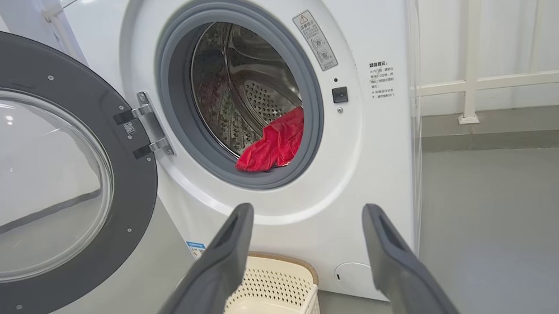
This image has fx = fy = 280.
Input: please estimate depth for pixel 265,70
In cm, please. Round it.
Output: The camera is 74 cm from pixel 265,70.
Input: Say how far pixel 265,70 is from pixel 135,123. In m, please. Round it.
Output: Somewhere around 0.35 m.
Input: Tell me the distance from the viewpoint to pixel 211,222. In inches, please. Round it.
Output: Estimated at 25 in.
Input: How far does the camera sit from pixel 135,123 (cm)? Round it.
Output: Its depth is about 54 cm.
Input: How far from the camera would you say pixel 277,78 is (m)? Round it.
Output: Pixel 277,78 sits about 0.74 m away.
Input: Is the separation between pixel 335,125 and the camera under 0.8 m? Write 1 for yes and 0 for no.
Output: 1
